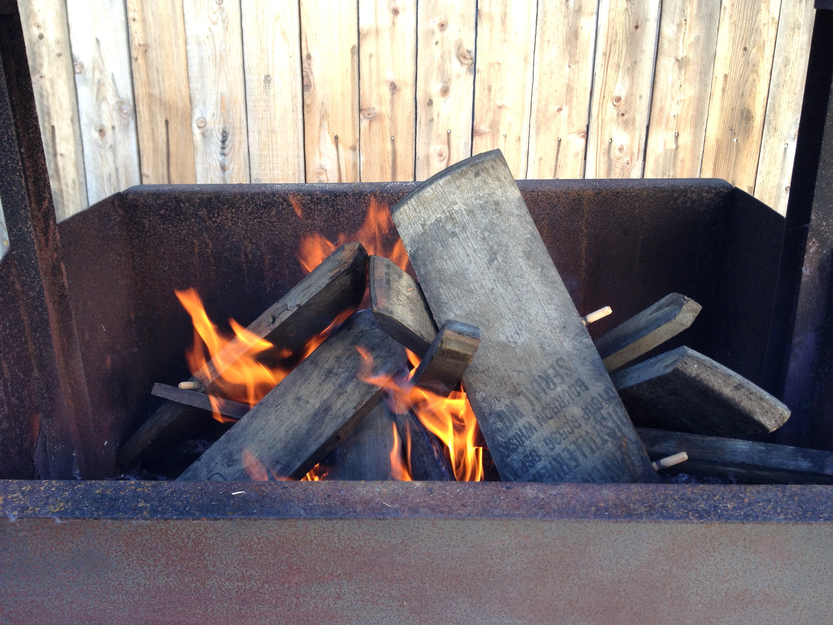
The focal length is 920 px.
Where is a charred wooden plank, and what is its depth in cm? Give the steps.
Location: (520, 330)
Edge pixels: (440, 172), (592, 480)
Span in pixels = √((592 - 440)² + (480 - 172)²) = 343 px
Actual span ≈ 43.0 cm
Distance from the camera = focal length × actual span / span in pixels = 920 × 43.0 / 343 = 115.3 cm
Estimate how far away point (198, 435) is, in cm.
137.9
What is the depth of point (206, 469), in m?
1.188
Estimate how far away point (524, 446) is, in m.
1.089
